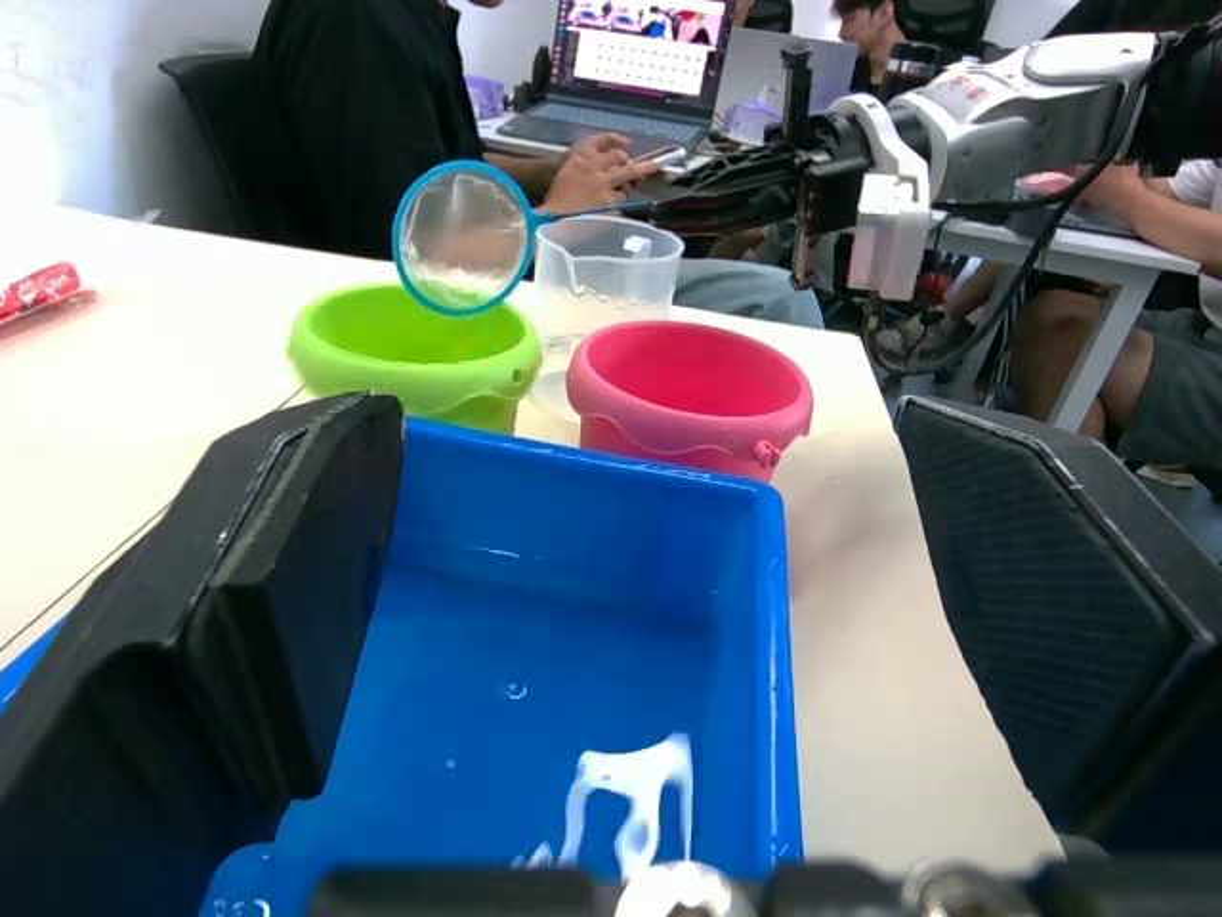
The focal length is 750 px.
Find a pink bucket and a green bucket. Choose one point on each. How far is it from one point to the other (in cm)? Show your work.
Pink bucket: pixel (757, 402), depth ≈ 34.3 cm
Green bucket: pixel (367, 339), depth ≈ 35.4 cm
Difference in the image plane ≈ 18.4 cm
Depth difference = 35.4 - 34.3 = 1.1 cm
Straight-line distance = sqrt(difference in the image plane^2 + depth difference^2) = sqrt(18.4^2 + 1.1^2) = 18.4 cm
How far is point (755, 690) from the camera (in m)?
0.200
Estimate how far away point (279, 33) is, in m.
0.827
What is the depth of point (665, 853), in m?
0.216
